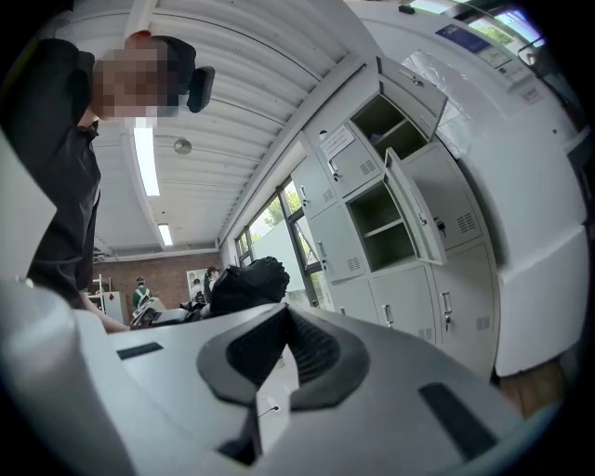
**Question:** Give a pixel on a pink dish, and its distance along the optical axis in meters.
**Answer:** I can't spot any pink dish.

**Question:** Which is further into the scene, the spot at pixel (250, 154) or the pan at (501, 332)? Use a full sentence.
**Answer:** This photo doesn't show any pan.

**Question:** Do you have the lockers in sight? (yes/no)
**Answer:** Yes

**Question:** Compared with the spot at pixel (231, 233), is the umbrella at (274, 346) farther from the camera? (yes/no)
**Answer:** I can't tell, because I don't see any umbrella.

